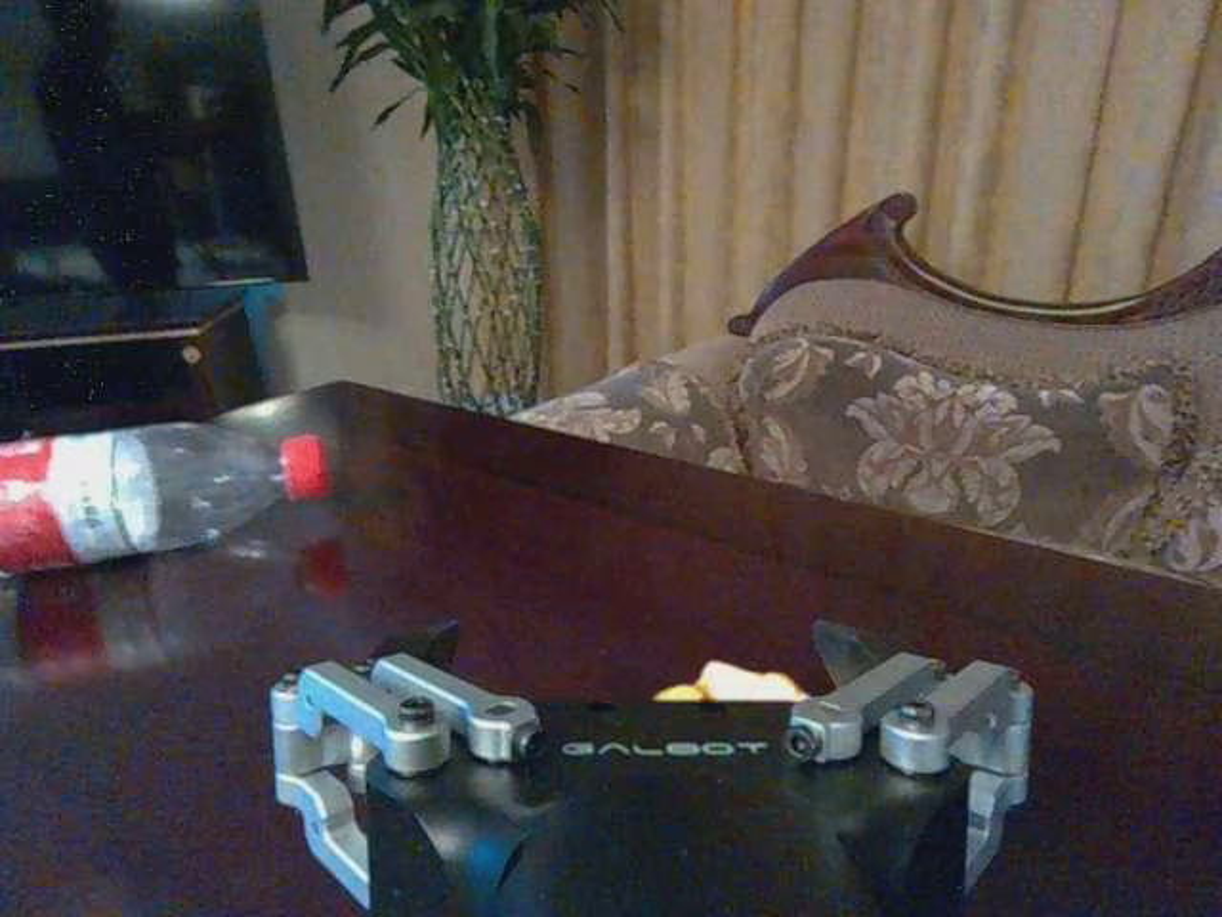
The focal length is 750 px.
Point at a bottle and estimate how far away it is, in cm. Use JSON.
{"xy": [90, 497], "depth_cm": 33.7}
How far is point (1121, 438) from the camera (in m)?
1.10
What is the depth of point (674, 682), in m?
0.26
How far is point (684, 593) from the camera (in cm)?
31.5
